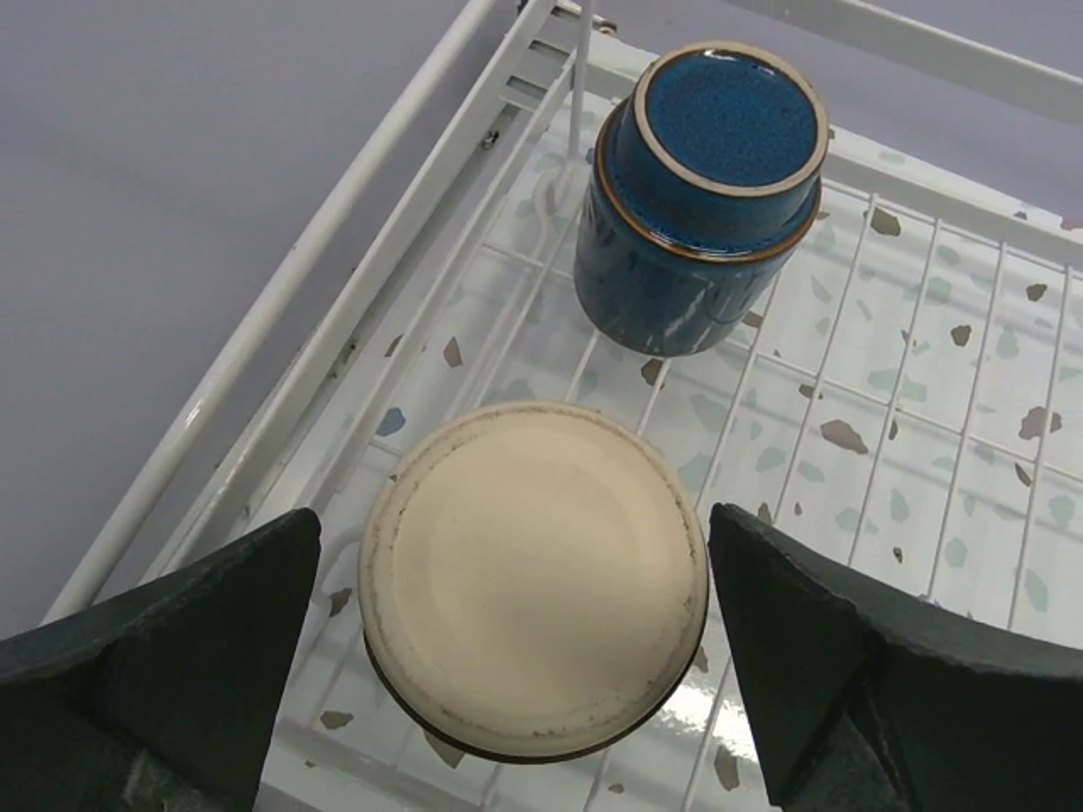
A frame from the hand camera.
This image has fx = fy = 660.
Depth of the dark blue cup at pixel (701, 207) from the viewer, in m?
0.162 metres.
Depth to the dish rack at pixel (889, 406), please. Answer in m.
0.278 metres.
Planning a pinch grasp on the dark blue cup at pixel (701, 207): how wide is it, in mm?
60 millimetres.
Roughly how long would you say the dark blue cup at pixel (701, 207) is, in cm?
9.3 centimetres.
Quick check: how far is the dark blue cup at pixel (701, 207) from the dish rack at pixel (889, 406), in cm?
16.4 centimetres.
